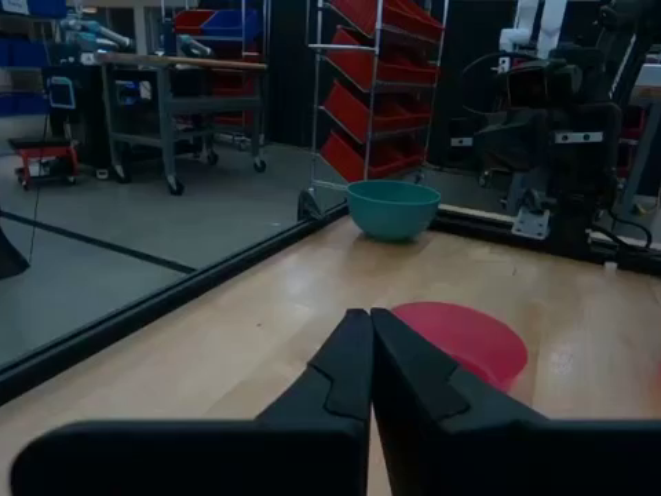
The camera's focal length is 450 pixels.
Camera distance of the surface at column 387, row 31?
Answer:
2.82 m
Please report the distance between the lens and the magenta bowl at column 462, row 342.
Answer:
0.40 m
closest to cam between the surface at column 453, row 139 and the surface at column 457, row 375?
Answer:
the surface at column 457, row 375
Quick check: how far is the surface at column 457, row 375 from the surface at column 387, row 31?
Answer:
3.10 m
